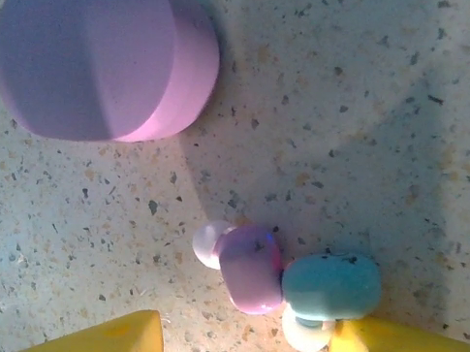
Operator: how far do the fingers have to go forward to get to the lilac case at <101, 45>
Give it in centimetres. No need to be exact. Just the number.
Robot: 2
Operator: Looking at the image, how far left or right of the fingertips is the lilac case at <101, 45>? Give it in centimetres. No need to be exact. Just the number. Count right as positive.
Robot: -3
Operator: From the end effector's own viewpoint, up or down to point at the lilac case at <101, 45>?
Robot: up
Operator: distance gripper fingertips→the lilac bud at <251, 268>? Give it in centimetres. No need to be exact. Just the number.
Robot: 2
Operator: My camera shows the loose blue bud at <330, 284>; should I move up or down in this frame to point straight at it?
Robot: up
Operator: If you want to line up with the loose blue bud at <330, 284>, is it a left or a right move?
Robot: right
